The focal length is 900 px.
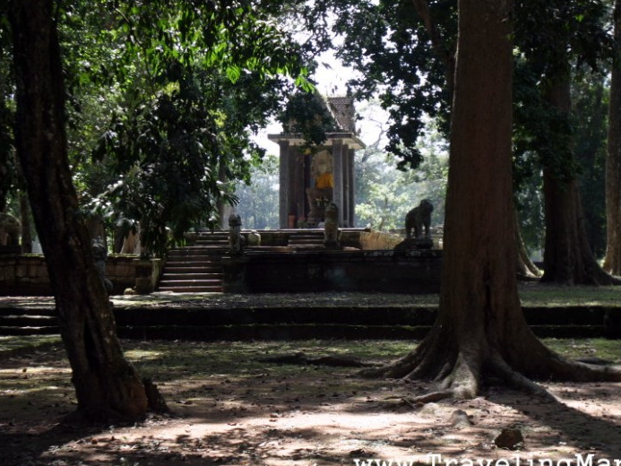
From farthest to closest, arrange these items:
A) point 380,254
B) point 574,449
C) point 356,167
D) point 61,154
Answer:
point 356,167 > point 380,254 > point 61,154 > point 574,449

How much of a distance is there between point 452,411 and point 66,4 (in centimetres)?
576

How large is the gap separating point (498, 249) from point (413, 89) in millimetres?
11816

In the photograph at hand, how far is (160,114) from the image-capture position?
6828 millimetres

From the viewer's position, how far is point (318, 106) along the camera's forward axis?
799 inches

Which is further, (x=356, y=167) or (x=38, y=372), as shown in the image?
(x=356, y=167)

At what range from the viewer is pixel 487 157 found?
798cm

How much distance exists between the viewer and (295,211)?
1364 inches

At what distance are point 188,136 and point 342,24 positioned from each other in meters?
11.8

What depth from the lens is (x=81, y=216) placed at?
5.92 metres

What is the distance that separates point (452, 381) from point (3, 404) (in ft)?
12.3

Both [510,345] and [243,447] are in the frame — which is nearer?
[243,447]

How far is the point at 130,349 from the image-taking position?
11607mm

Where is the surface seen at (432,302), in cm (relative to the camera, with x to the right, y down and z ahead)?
(206, 117, 1525)

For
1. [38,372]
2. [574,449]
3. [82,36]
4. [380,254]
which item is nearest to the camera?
[574,449]

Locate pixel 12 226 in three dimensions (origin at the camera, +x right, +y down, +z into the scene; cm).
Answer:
(-725, -16, 2189)

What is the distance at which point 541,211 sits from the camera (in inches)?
1301

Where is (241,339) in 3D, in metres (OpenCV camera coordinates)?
(-0.94, 1.44, 12.27)

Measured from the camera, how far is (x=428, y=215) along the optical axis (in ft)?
64.8

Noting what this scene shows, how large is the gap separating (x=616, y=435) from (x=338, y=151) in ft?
91.9

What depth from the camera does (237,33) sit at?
8.22m

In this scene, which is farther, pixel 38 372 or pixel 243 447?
pixel 38 372

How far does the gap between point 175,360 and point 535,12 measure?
574 centimetres
